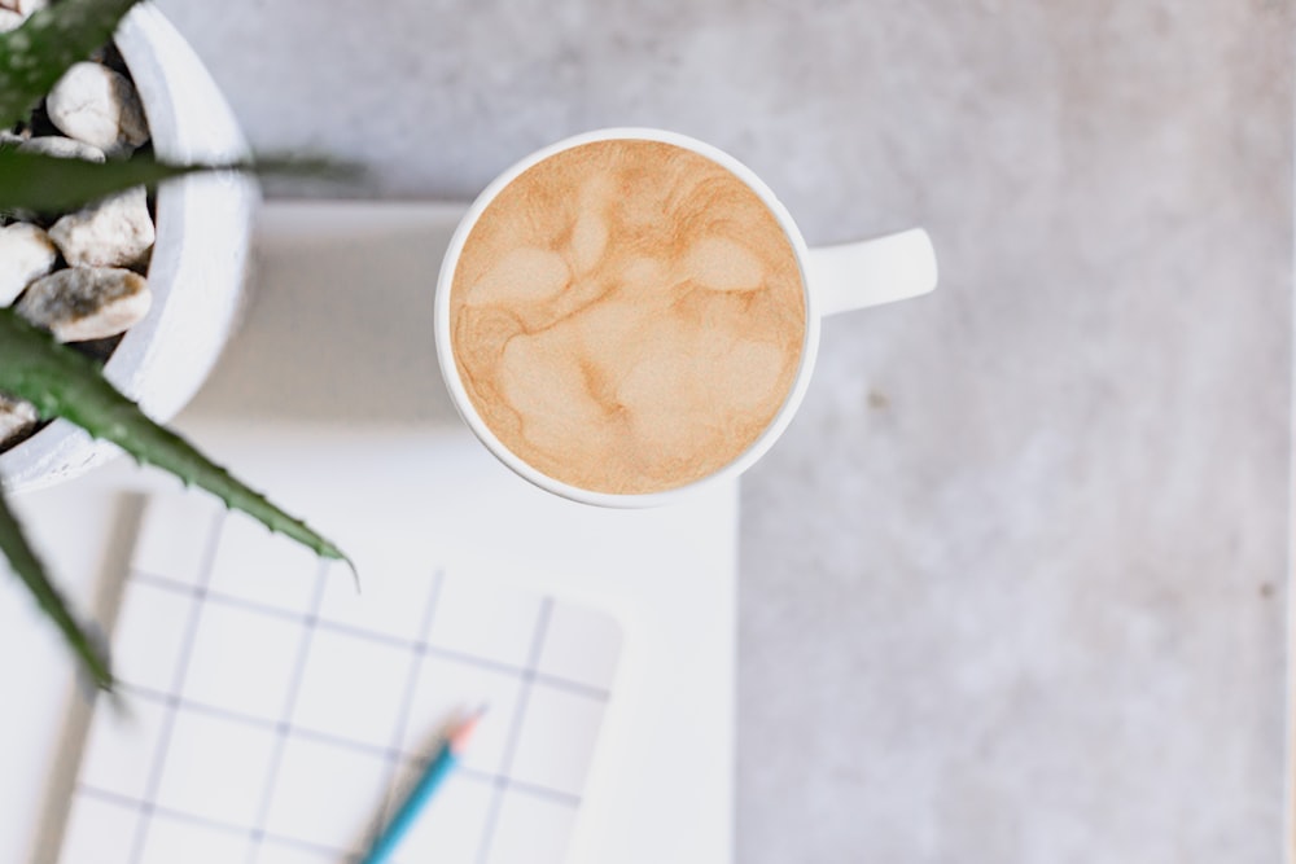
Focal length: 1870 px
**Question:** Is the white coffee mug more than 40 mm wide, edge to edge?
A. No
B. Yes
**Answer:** B

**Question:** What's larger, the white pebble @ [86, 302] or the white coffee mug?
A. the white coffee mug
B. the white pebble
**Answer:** A

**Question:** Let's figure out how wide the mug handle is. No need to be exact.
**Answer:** 15 mm

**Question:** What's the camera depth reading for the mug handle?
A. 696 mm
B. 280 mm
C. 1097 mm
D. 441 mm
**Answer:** D

